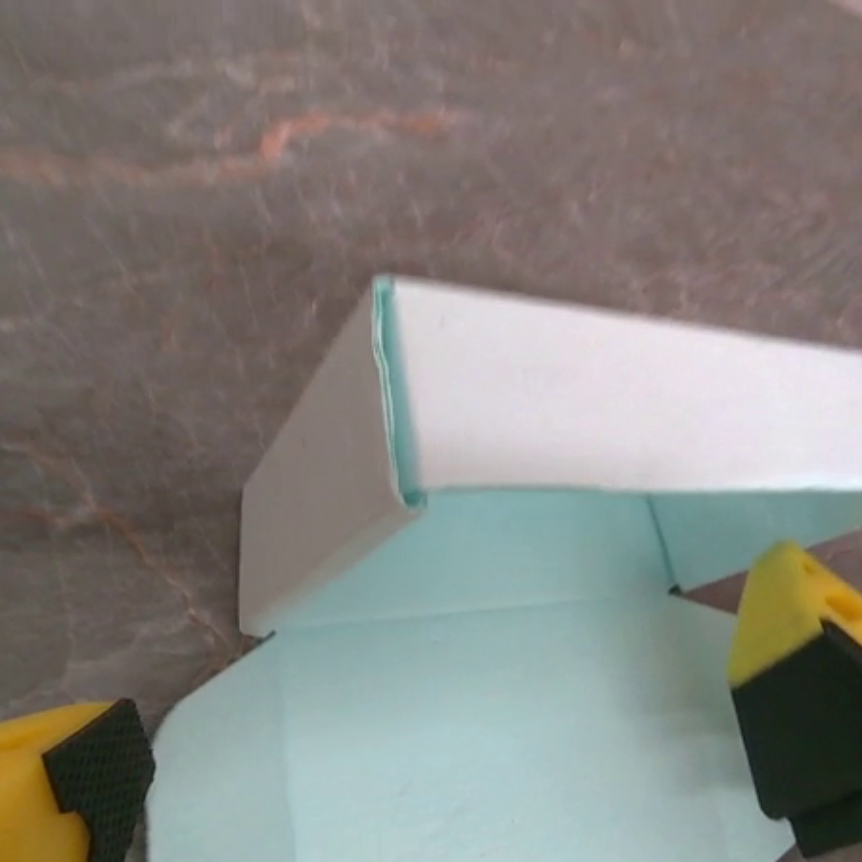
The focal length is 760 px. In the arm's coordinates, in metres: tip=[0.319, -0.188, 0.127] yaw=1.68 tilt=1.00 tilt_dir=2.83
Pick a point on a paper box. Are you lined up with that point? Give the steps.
Paper box: pixel (479, 723)
Where the gripper would land if it went straight down: (264, 770)
Error right in the picture ≈ 0.060 m
Error up in the picture ≈ 0.014 m
Picture right, in the arm's axes = (cos(yaw), sin(yaw)) = (cos(1.68), sin(1.68)) = (-0.109, 0.994)
Picture up, in the arm's axes = (-sin(yaw), cos(yaw)) = (-0.994, -0.109)
Move = error right × picture right + error up × picture up = 0.060 × (-0.109, 0.994) + 0.014 × (-0.994, -0.109) = (-0.020, 0.058) m
New position = tip + move = (0.319, -0.188) + (-0.020, 0.058) = (0.299, -0.130) m
Length of the move = √((-0.020)² + 0.058²) = 0.061 m
Lined up (within 0.02 m)? 0.061 ≥ 0.02, so no
